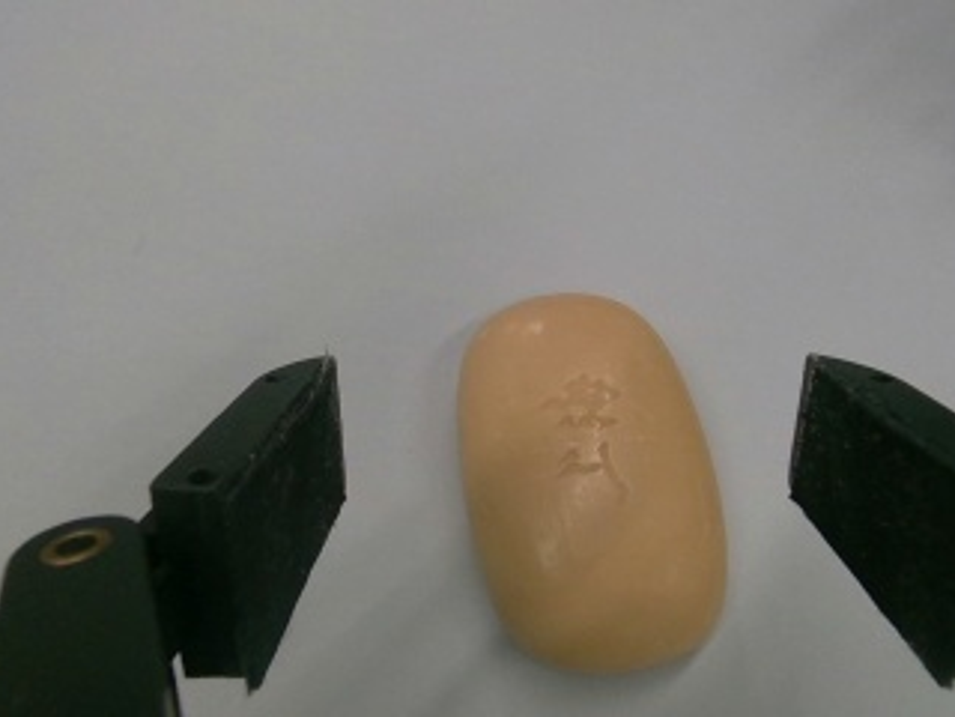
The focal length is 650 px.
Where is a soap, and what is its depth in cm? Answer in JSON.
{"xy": [583, 449], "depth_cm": 14.4}
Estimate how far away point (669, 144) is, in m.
0.228
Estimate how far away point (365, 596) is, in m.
0.152
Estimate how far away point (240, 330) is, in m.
0.190
